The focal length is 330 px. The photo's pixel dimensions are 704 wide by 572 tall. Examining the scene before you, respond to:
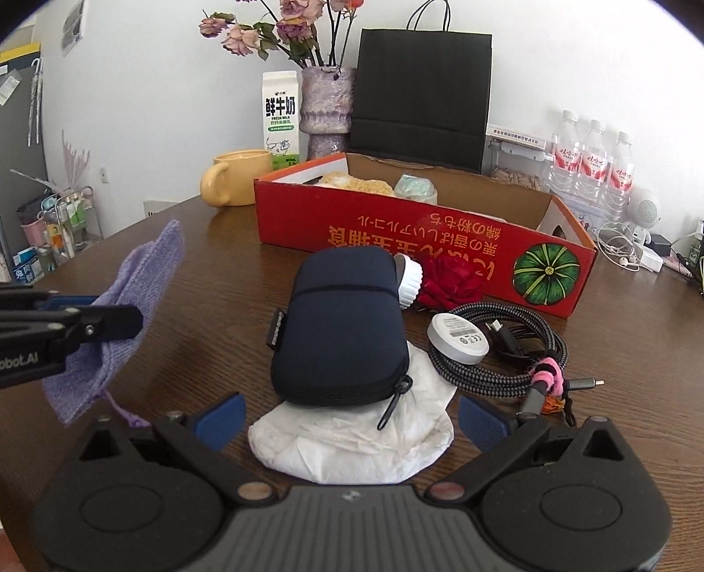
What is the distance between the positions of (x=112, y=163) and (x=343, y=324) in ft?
5.213

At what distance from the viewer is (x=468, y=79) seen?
0.424m

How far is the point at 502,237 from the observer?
0.783 feet

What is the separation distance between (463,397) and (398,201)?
0.611ft

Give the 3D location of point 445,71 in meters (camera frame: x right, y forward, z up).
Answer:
(0.162, 0.435, 0.430)

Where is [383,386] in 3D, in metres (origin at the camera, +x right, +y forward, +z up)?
(0.014, 0.148, -0.032)

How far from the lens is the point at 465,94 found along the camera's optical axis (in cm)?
44.2

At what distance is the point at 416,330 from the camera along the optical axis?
231 mm

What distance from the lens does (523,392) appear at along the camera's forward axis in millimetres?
161

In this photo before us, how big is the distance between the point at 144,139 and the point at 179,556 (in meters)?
1.383

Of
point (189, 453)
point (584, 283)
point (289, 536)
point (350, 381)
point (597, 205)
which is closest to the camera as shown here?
point (289, 536)

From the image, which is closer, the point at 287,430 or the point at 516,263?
the point at 287,430

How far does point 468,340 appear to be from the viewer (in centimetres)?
19.2

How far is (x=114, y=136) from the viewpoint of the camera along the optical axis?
98.8cm

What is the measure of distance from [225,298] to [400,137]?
0.468 meters

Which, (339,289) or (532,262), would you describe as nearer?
(339,289)

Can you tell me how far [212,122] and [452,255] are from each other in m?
0.904

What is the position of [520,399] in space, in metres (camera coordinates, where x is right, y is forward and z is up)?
(0.102, 0.178, -0.050)

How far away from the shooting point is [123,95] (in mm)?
852

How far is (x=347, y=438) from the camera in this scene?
141 millimetres

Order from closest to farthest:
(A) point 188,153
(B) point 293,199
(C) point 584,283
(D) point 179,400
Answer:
1. (D) point 179,400
2. (C) point 584,283
3. (B) point 293,199
4. (A) point 188,153

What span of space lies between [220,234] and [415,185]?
24.8 centimetres

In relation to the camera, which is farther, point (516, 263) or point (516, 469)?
point (516, 263)
